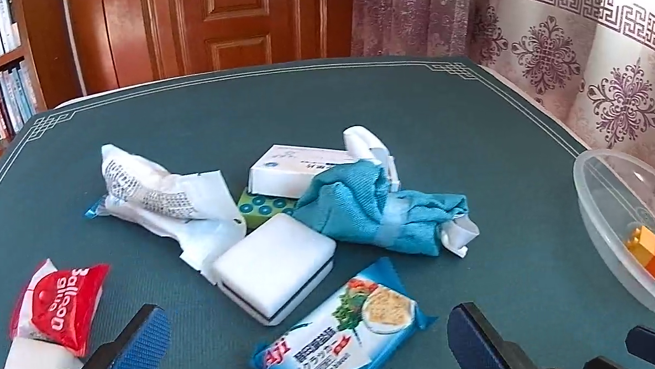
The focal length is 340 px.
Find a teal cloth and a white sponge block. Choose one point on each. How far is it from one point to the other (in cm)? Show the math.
Teal cloth: at (350, 204), depth ≈ 17.8 cm
White sponge block: at (279, 264), depth ≈ 18.5 cm
Difference in the image plane ≈ 5.0 cm
Depth difference = 18.5 - 17.8 = 0.7 cm
Distance = √(difference in the image plane² + depth difference²) = √(5.0² + 0.7²) = 5.0 cm
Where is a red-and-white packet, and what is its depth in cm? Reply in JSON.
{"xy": [58, 303], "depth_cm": 15.9}
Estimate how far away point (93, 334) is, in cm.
17.1
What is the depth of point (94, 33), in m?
0.757
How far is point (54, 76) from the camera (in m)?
0.677
